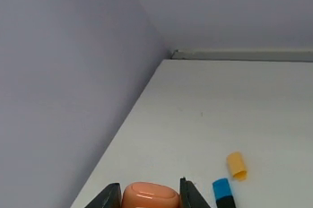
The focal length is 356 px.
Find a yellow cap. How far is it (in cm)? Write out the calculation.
Position in the image: (236, 165)
Edges: (232, 152), (241, 180)
Size in pixels = √((241 − 232)² + (180 − 152)²) = 29 px
Real size ≈ 4.6 cm
Distance from the camera = focal length × real size / size in pixels = 356 × 4.6 / 29 = 56.5 cm
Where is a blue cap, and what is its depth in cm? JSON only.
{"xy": [222, 187], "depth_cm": 52.9}
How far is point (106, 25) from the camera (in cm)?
71.1
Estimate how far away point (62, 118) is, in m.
0.674
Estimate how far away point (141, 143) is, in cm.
69.5
